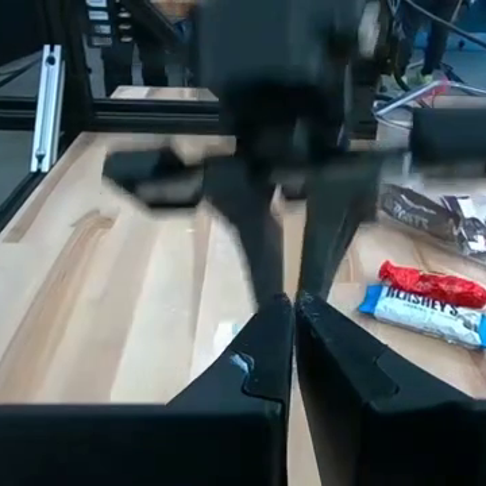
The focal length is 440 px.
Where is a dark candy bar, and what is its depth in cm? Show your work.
Pixel: (407, 204)
Endpoints: (411, 227), (426, 197)
Size in pixels = √((426 - 411)² + (227 - 197)²) = 34 px
Physical size ≈ 3.0 cm
Distance = focal length × physical size / size in pixels = 440 × 3.0 / 34 = 38.8 cm
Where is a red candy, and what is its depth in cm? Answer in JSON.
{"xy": [448, 289], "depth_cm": 32.2}
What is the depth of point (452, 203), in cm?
42.5
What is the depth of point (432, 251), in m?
0.39
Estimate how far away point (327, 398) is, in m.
0.08
